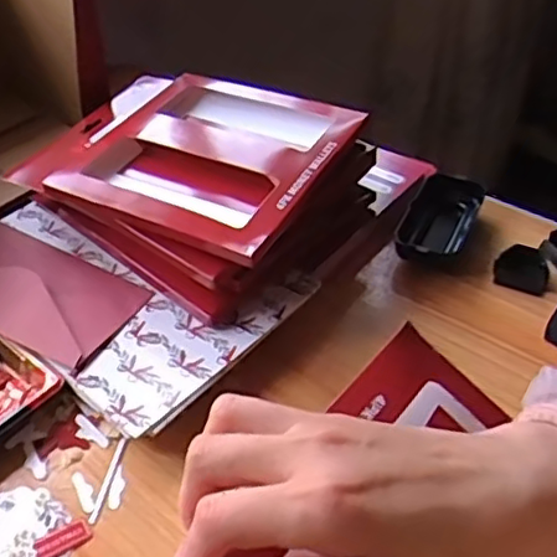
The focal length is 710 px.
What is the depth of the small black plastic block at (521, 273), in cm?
54.9
